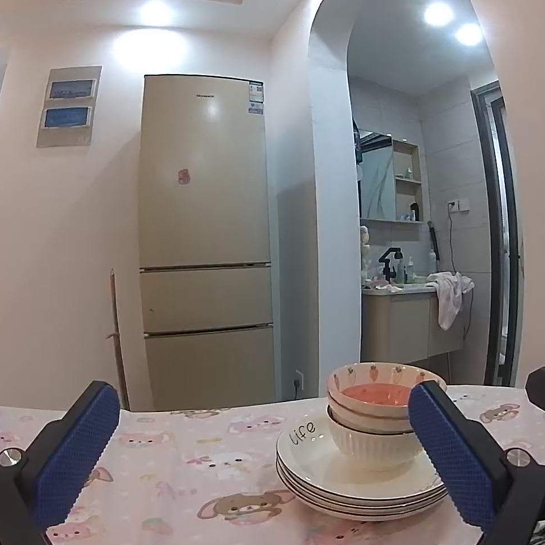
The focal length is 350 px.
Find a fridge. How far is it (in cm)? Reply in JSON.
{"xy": [203, 182], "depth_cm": 129.9}
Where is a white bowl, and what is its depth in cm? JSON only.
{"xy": [370, 450], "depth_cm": 27.4}
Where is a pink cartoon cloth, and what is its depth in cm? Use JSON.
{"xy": [185, 534], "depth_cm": 24.2}
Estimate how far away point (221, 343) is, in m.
1.34
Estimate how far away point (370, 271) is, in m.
2.14
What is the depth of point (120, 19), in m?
1.50
